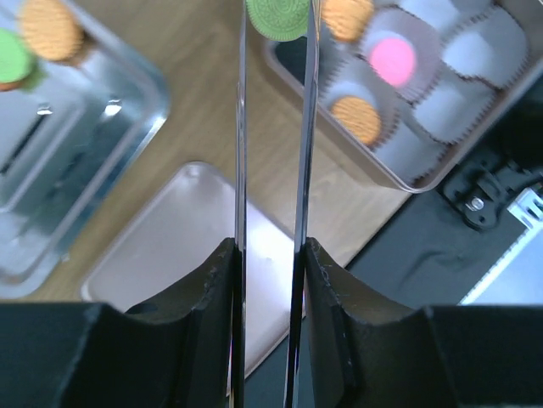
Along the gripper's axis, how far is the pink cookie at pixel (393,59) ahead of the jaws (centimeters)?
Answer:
About 21.7 cm.
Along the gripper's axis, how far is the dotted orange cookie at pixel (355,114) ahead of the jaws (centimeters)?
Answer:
About 17.6 cm.
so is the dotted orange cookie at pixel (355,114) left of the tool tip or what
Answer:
No.
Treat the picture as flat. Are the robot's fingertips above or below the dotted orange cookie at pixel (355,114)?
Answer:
Below.
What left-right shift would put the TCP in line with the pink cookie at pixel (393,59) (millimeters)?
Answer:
Right 113 mm.
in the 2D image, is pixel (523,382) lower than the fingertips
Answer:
Yes.
